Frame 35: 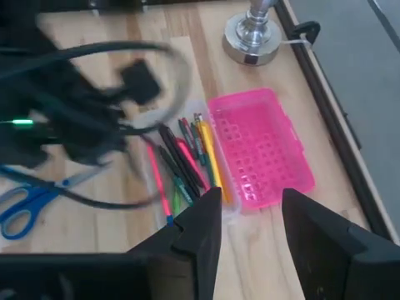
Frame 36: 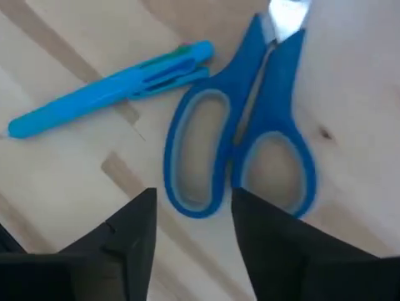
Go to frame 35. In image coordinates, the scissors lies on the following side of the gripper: left.
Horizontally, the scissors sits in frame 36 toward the right.
